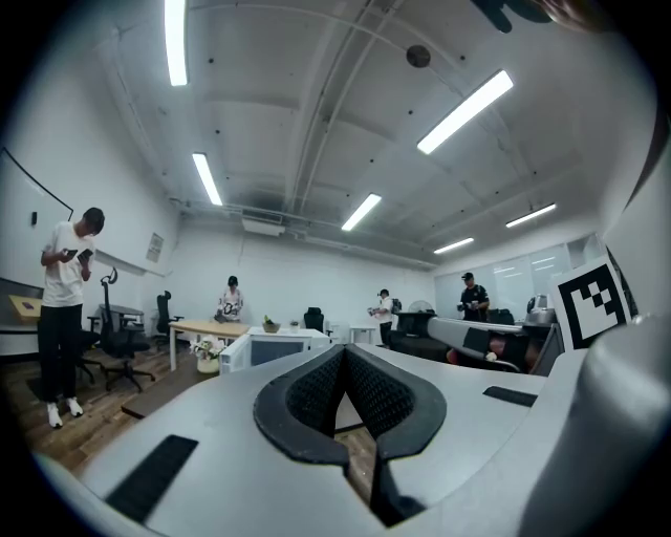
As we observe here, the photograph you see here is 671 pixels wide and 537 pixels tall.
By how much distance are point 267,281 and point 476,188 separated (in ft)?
17.771

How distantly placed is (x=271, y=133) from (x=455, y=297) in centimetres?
645.3

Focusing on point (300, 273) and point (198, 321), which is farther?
point (300, 273)

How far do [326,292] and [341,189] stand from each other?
8.356ft

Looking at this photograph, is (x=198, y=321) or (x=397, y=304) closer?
(x=198, y=321)

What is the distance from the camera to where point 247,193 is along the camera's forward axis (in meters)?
3.088

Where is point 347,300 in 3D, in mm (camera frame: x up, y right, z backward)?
(-890, 253, -4299)

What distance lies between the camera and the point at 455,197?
315.8 cm

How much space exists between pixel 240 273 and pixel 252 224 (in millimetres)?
1179

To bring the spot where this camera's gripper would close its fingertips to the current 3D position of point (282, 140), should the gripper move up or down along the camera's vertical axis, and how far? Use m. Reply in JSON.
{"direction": "up", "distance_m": 2.032}

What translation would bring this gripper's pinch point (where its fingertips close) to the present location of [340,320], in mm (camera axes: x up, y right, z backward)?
(-1338, 41, -3985)

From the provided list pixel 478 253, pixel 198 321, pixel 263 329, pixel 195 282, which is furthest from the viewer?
pixel 478 253

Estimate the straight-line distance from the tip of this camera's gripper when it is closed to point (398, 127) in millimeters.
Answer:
2870

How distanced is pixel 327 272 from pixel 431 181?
3306 mm

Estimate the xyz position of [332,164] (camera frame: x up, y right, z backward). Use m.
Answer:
(1.901, -0.100, -2.584)

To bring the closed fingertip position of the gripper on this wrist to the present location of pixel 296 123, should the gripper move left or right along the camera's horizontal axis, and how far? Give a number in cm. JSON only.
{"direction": "left", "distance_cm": 58.3}

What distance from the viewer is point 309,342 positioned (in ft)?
2.717

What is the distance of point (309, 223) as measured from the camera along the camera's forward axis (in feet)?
10.756

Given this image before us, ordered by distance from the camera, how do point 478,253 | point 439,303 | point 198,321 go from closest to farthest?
point 198,321 → point 478,253 → point 439,303

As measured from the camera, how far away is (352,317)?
425.1 cm

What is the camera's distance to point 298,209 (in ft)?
12.622

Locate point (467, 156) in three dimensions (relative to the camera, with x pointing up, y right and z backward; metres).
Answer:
(2.021, 2.326, -2.034)

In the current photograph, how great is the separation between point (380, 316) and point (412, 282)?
2.586 m

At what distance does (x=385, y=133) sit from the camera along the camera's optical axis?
1.937 metres

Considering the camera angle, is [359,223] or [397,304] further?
[359,223]

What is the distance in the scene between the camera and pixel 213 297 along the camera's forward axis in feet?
10.119

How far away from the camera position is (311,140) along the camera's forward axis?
6.716 ft
